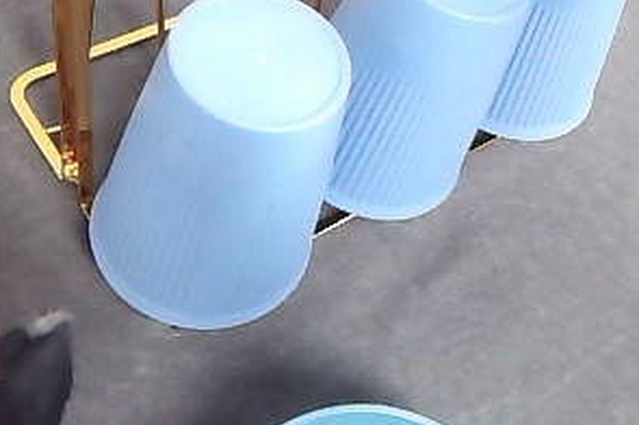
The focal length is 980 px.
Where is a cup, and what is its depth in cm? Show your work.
Pixel: (209, 202)
Opposite edges: (125, 134), (324, 184)
Size in the image = sqrt((324 - 125)^2 + (184 - 134)^2) = 205 px
Physical size ≈ 6.7 cm
Distance = focal length * physical size / size in the image = 980 * 6.7 / 205 = 32.0 cm
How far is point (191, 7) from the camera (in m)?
0.303
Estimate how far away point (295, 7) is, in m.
0.315
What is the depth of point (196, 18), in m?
0.301
